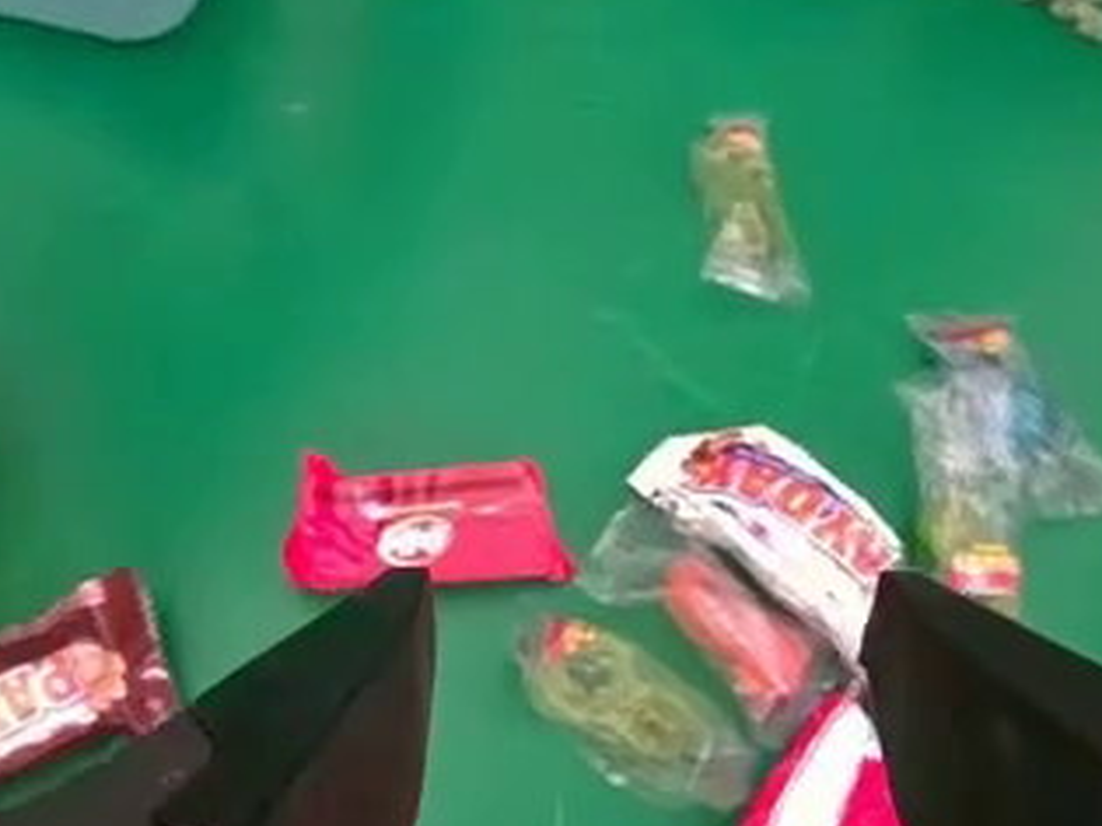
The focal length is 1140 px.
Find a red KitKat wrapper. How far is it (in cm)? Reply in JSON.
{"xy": [453, 519], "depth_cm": 30.6}
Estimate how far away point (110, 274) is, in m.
0.347
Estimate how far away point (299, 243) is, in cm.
36.0
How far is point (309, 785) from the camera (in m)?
0.069
